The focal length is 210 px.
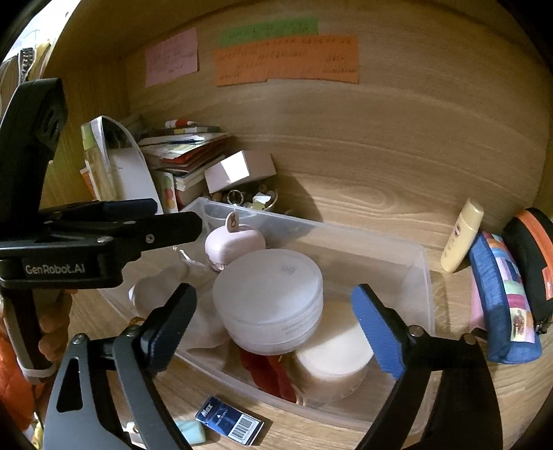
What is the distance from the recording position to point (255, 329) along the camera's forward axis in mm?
101

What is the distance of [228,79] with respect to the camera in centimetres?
25.3

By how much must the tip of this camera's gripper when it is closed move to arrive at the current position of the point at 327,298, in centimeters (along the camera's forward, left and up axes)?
(8.6, -5.7, -3.7)

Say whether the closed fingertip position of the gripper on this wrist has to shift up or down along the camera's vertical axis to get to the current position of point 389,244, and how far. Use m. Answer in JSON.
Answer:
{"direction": "up", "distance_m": 0.023}

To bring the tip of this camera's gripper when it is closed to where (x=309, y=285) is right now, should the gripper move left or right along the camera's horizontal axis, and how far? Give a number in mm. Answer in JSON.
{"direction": "right", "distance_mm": 19}

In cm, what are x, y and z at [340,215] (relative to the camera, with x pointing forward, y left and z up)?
(30.5, -10.0, 2.2)

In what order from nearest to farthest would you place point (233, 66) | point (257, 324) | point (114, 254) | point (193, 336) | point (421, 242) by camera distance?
1. point (114, 254)
2. point (257, 324)
3. point (193, 336)
4. point (233, 66)
5. point (421, 242)

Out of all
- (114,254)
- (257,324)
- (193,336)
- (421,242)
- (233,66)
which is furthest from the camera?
(421,242)

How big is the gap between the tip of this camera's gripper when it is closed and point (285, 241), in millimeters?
104

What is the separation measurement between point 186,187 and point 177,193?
18 mm

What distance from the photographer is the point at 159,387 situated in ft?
0.446

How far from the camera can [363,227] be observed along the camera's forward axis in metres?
0.297

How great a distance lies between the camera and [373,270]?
0.663 feet

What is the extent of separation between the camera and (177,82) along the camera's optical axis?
280 mm

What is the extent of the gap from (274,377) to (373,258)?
147 millimetres

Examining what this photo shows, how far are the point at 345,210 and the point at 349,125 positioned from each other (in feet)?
0.404

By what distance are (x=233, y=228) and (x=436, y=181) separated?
0.257 metres

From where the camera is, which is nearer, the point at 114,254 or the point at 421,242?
the point at 114,254

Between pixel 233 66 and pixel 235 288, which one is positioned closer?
pixel 235 288

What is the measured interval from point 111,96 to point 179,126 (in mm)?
223

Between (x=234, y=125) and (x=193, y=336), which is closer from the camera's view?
(x=193, y=336)

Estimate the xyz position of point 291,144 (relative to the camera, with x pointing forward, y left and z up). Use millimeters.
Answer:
(279, -26, 118)

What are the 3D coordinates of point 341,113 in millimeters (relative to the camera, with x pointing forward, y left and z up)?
(227, -86, 143)

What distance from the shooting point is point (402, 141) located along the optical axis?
211 millimetres

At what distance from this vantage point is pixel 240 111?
27.8 centimetres

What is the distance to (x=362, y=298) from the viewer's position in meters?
0.099

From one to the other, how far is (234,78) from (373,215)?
0.282 meters
